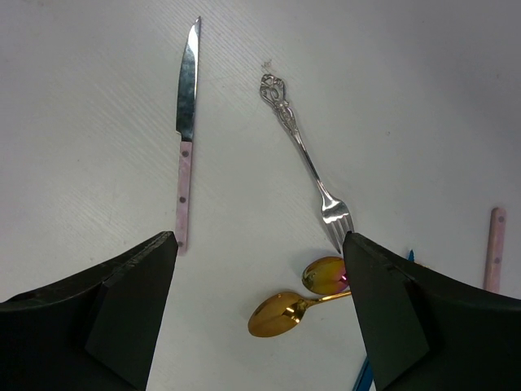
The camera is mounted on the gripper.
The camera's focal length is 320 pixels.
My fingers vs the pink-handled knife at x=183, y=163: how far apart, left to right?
Left: 7.6 centimeters

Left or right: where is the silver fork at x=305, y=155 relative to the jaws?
Right

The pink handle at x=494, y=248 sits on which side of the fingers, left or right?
Right

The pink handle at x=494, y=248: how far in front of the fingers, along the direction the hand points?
10.5 centimeters

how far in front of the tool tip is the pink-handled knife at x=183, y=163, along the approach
15.3 centimeters

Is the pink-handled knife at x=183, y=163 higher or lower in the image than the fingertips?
Higher

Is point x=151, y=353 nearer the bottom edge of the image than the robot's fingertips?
Yes

